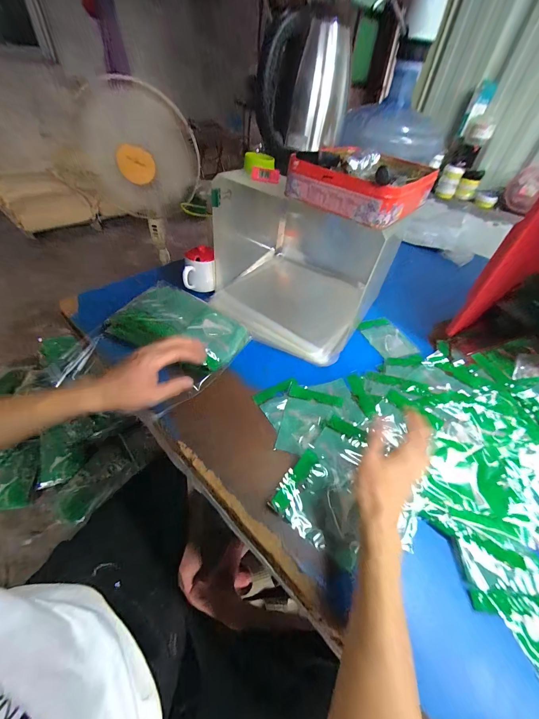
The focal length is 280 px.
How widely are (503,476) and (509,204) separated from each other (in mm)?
970

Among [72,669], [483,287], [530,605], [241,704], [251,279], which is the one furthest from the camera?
[251,279]

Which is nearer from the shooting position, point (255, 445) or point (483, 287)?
point (255, 445)

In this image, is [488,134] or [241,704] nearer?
[241,704]

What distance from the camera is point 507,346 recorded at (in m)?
0.592

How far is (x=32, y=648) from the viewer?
0.284 m

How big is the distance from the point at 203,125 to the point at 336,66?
0.939 m

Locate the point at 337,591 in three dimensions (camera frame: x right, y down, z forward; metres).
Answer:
(0.083, 0.282, 0.341)

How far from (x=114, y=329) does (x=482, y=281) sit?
2.514ft

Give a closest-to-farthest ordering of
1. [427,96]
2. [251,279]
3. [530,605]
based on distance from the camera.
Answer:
[530,605] → [251,279] → [427,96]

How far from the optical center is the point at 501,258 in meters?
0.537

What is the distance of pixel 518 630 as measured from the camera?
33.5 cm

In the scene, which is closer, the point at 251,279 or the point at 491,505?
the point at 491,505

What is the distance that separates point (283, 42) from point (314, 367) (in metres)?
0.561

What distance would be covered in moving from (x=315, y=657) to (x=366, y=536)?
0.325 meters

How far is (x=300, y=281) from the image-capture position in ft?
2.908

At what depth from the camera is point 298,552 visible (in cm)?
36.9

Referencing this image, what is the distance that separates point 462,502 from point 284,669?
39.7 cm

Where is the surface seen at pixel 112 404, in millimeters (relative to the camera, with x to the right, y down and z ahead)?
(-221, 63, 393)

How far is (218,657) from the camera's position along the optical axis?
1.539 feet

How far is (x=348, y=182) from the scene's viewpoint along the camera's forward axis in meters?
0.417

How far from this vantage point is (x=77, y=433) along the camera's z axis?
1.126 m

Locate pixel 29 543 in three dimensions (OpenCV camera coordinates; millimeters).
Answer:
(-812, 621, 949)
